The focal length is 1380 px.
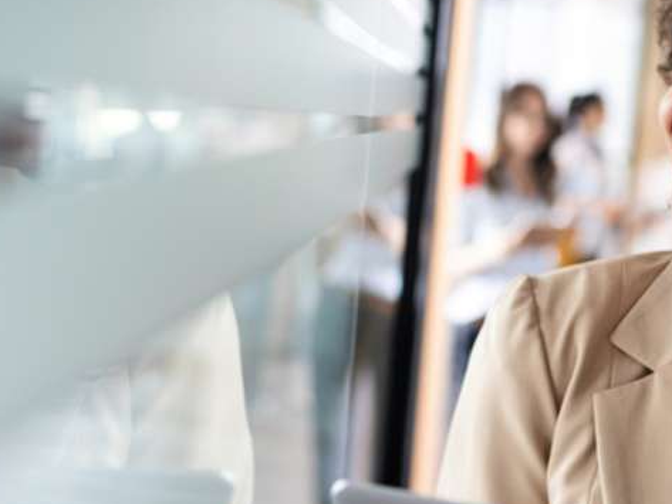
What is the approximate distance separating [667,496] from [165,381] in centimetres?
75

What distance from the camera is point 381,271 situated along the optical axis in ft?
8.35

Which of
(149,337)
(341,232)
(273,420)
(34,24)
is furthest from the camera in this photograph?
(341,232)

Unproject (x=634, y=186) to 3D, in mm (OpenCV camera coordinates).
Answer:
(2056, -449, 9452)

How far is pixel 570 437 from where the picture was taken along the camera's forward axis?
1.28 m

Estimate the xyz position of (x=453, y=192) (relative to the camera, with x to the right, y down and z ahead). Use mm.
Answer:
(266, -133, 3110)

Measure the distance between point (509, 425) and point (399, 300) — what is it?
1631 mm

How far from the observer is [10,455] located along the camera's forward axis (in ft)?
1.35

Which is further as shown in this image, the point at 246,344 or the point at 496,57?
the point at 496,57

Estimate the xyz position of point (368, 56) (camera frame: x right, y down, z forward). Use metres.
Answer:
(0.04, -0.23, 1.62)

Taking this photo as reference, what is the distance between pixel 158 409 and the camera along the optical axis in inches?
23.3

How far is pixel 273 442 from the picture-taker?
1.17m

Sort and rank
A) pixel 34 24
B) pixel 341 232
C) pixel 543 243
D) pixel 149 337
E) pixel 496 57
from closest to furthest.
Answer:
pixel 34 24
pixel 149 337
pixel 341 232
pixel 543 243
pixel 496 57

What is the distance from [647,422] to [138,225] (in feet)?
2.65

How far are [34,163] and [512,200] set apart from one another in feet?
16.0

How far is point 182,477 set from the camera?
2.05 ft

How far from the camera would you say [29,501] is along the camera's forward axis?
0.43m

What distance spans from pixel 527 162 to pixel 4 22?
5.00m

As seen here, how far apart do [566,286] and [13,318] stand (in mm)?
976

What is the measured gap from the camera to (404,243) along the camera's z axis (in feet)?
9.13

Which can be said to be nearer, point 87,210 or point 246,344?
point 87,210

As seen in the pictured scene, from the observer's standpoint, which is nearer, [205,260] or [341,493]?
[205,260]

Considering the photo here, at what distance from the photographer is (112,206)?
19.9 inches
